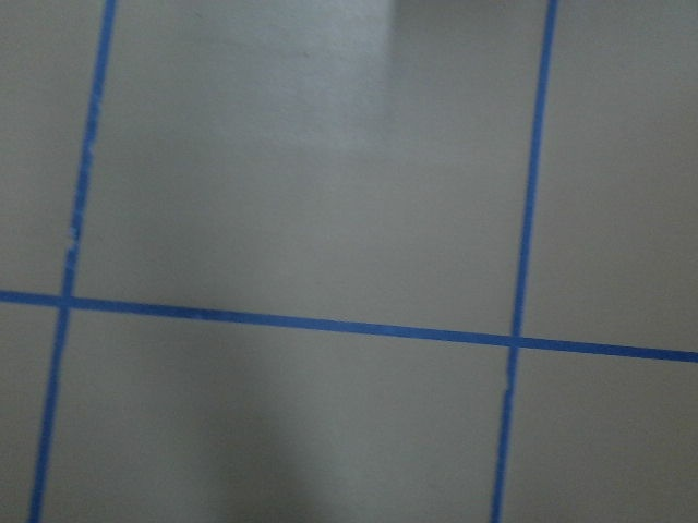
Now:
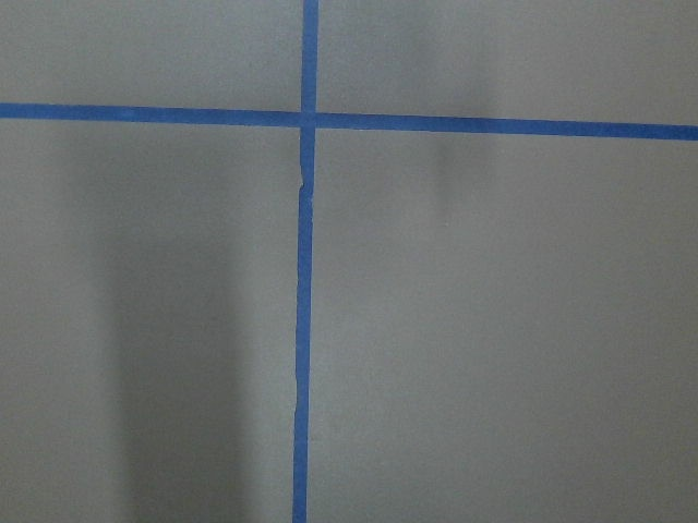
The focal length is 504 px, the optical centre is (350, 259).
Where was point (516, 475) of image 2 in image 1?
out of view
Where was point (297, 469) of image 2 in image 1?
out of view
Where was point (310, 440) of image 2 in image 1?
out of view
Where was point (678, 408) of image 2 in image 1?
out of view
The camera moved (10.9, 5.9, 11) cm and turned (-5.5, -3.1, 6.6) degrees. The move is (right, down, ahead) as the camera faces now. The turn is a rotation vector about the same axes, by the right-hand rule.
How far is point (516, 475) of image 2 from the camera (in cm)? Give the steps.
In image 1: out of view, so can't triangulate
Depth ≈ 37.1 cm
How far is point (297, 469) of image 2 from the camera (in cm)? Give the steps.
In image 1: out of view, so can't triangulate
Depth ≈ 36.5 cm
